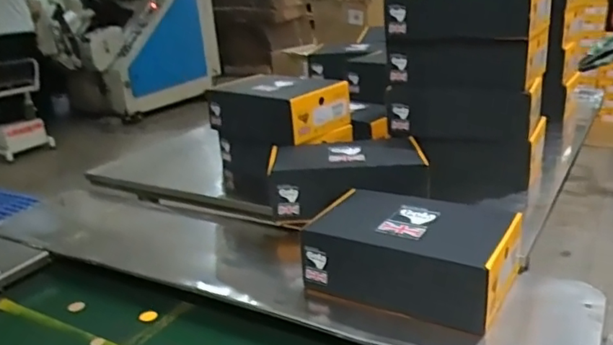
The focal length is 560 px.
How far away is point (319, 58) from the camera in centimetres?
192.0

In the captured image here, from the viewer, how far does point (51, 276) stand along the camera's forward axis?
3.981 feet

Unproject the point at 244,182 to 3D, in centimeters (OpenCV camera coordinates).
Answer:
(-17.4, 2.9, 155.3)

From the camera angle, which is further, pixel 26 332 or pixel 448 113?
pixel 448 113

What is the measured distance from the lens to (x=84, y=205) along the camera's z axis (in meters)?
1.532

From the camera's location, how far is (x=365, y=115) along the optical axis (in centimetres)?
157.6

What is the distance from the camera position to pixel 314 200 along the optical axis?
109.9 cm

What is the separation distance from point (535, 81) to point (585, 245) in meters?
1.493

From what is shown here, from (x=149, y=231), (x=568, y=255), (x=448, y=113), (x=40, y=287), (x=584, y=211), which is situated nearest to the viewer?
(x=40, y=287)

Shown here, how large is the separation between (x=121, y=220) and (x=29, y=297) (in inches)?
12.90

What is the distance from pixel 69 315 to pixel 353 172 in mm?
614

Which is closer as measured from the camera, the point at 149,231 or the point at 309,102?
the point at 309,102

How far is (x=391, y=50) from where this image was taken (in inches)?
50.84

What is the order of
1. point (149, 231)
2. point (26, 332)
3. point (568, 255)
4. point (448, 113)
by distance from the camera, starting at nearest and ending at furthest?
point (26, 332) < point (448, 113) < point (149, 231) < point (568, 255)

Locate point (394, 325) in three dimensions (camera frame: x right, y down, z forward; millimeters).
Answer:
(143, 249, 909)

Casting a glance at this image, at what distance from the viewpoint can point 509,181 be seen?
1.316 meters

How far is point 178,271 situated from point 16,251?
1.315 ft

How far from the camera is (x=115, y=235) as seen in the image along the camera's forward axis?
4.795 ft

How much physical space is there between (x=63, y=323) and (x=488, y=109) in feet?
3.338

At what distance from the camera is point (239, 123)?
4.859 feet

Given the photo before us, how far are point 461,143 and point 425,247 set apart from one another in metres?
0.543

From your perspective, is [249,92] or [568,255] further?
[568,255]

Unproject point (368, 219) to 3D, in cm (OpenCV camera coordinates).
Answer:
(10.6, 7.9, 94.9)
